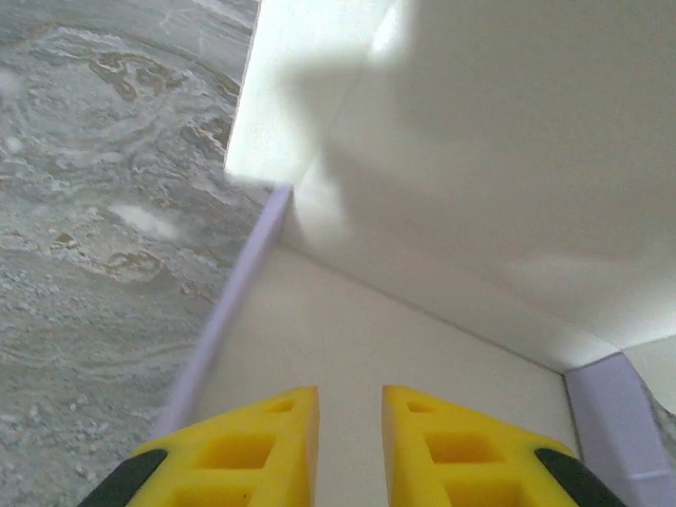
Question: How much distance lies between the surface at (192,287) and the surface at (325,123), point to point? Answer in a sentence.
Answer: It's about 3.7 inches.

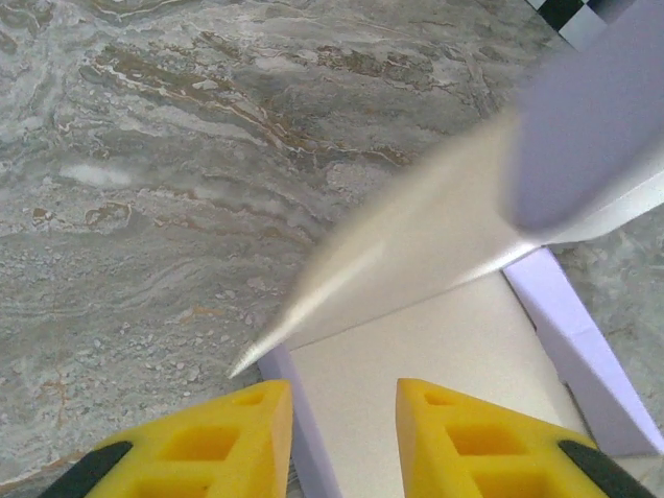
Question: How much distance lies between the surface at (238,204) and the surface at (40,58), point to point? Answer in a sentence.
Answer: It's about 5.6 inches.

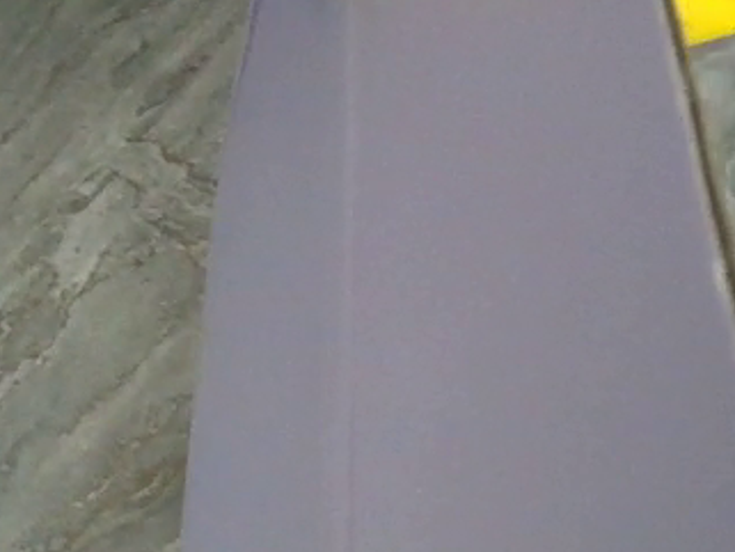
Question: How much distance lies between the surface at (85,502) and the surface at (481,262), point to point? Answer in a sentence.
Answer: It's about 9.5 inches.

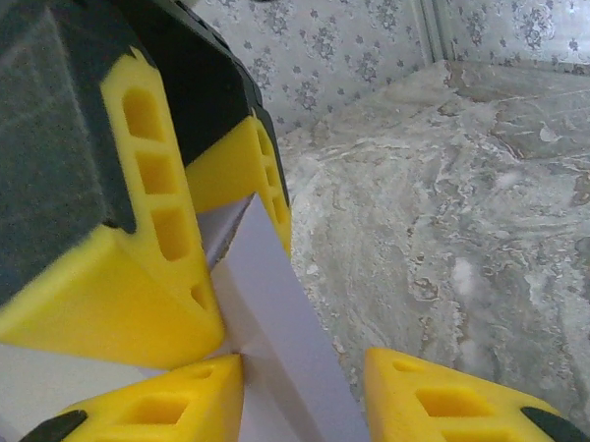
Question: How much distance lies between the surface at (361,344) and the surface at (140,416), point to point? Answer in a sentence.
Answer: It's about 7.0 inches.

